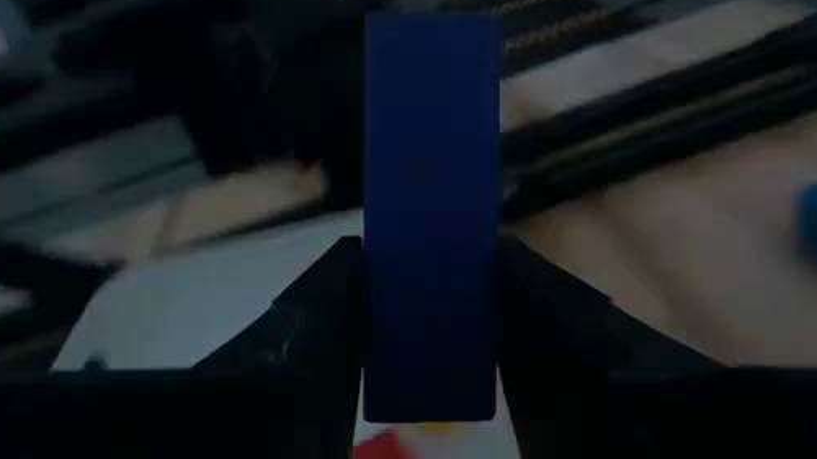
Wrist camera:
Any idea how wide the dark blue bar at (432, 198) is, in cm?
It measures about 2 cm.
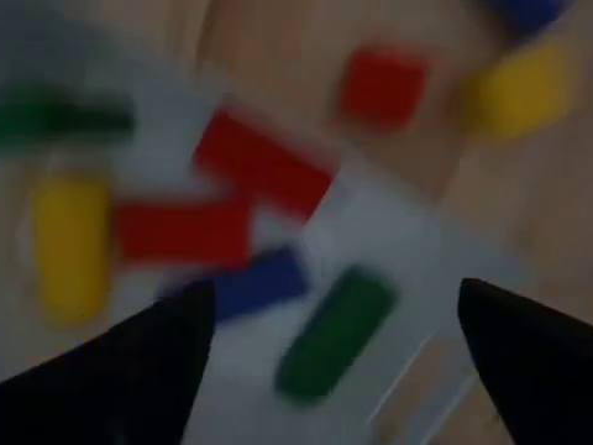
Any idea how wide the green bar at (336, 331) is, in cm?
It measures about 3 cm.
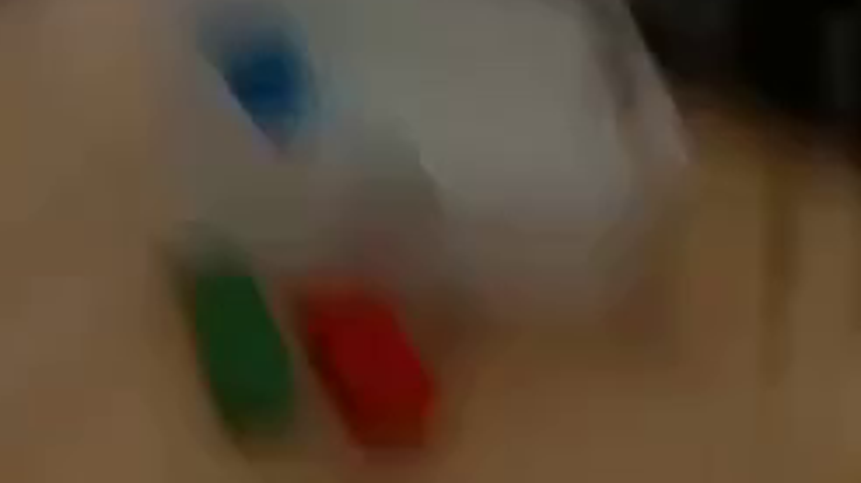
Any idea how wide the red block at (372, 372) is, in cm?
It measures about 3 cm.
